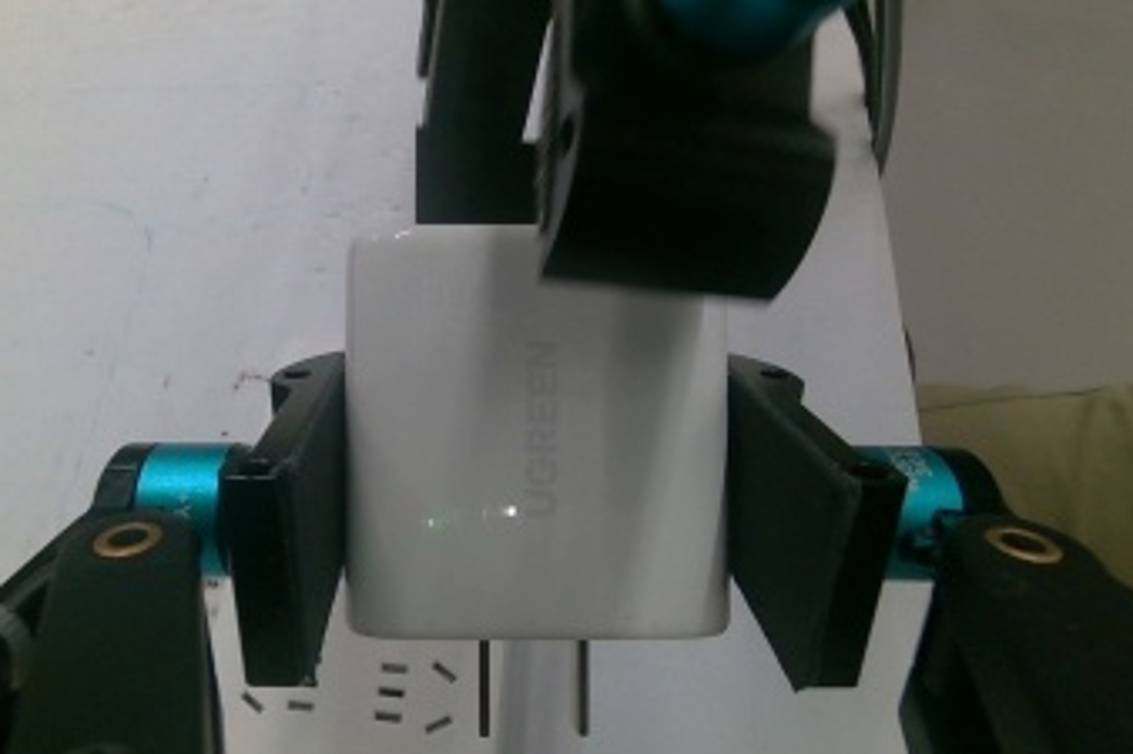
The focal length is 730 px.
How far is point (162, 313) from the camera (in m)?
0.30
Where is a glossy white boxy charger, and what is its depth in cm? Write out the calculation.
Position in the image: (538, 387)
Edge pixels: (536, 232), (536, 638)
Span in pixels = 638 − 232 = 406 px
Real span ≈ 5.2 cm
Distance from the camera = focal length × real span / span in pixels = 730 × 5.2 / 406 = 9.3 cm
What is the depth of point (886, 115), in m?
0.30
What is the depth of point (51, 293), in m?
0.31
